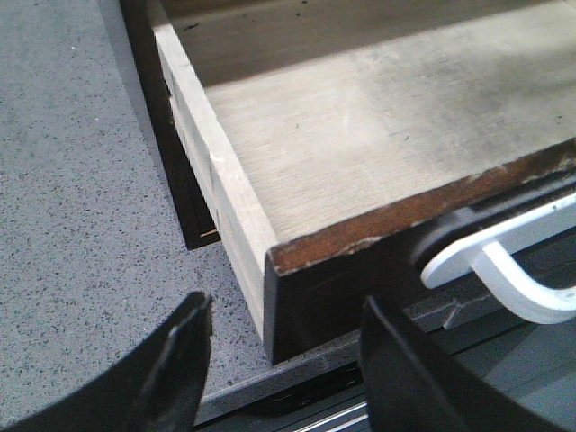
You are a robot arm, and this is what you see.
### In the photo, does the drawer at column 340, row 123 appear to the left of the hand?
no

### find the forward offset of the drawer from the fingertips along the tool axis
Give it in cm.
That'd be 15.9 centimetres.

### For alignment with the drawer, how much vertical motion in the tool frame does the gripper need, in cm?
Move 2.2 centimetres up.

